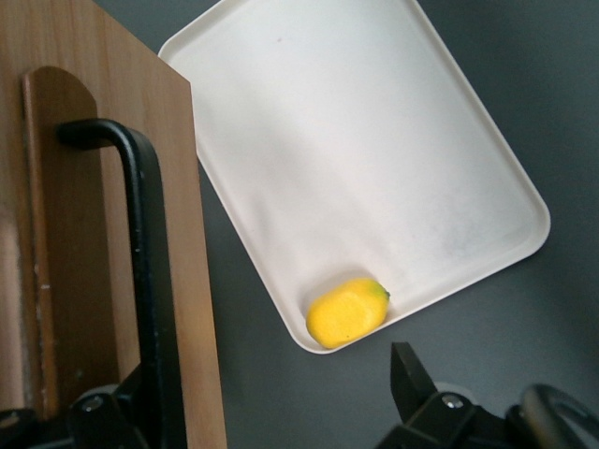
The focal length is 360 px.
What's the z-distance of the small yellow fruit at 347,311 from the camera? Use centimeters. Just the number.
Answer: 32.2
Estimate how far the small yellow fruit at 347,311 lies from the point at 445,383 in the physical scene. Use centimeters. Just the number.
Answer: 12.8
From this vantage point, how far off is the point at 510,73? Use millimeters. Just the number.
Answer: 333
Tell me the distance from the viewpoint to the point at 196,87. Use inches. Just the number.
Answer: 15.8
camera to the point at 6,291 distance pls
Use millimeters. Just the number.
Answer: 116
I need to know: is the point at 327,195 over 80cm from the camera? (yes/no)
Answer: No
